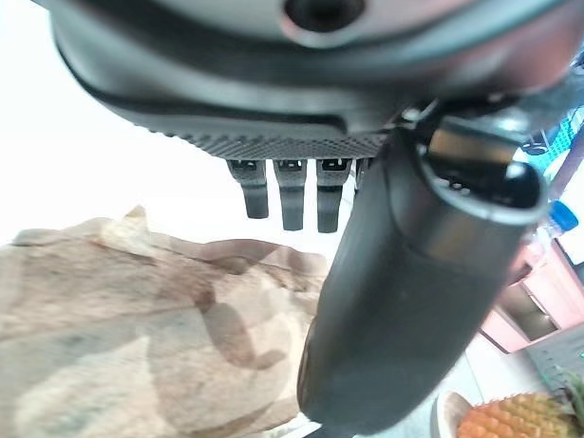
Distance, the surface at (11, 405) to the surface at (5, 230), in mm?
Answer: 87 millimeters
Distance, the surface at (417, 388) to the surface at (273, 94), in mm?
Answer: 72 millimeters
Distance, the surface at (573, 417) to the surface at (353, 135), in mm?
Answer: 377 millimeters
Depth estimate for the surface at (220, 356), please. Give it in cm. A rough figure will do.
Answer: 16 centimeters
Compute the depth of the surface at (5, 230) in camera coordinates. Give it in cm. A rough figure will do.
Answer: 15 centimeters
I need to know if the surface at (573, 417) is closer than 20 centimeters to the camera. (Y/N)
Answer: N
